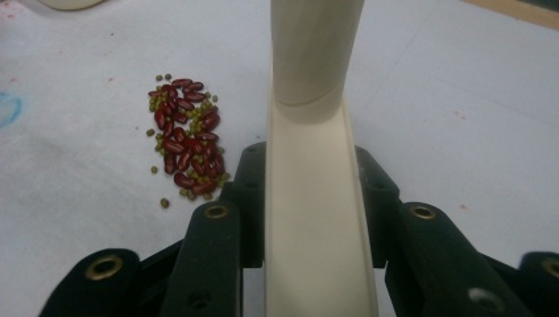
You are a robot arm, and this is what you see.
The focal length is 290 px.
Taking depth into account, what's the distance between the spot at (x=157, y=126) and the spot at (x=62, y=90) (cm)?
That's roughly 8.7cm.
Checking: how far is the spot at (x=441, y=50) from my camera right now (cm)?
Approximately 26.7cm.
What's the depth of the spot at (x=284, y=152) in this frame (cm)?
Looks like 9.2cm.
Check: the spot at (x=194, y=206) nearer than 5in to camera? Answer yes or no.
no
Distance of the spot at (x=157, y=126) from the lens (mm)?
About 200mm from the camera.
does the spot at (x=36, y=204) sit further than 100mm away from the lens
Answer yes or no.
yes
